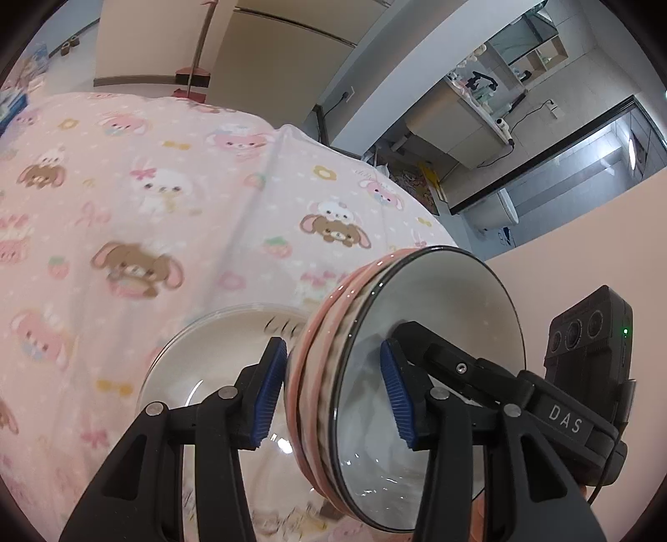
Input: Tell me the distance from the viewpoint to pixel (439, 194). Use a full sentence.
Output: From where the picture was taken, pixel (439, 194) is about 201.1 centimetres away.
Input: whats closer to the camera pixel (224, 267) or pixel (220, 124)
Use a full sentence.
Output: Between pixel (220, 124) and pixel (224, 267), the nearer to the camera turns out to be pixel (224, 267).
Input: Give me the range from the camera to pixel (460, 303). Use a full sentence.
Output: From where the picture was taken, pixel (460, 303) is about 13.6 centimetres away.
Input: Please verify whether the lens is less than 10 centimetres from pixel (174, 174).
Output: No.
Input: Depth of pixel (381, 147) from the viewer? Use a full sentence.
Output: Pixel (381, 147) is at a depth of 177.6 centimetres.
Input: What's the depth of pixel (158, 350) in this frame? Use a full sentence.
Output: Measured from the camera, pixel (158, 350) is 17.0 centimetres away.
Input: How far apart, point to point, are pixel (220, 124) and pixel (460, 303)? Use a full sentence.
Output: Measured in 3D, the distance from pixel (220, 124) to pixel (460, 303) is 34.3 centimetres.
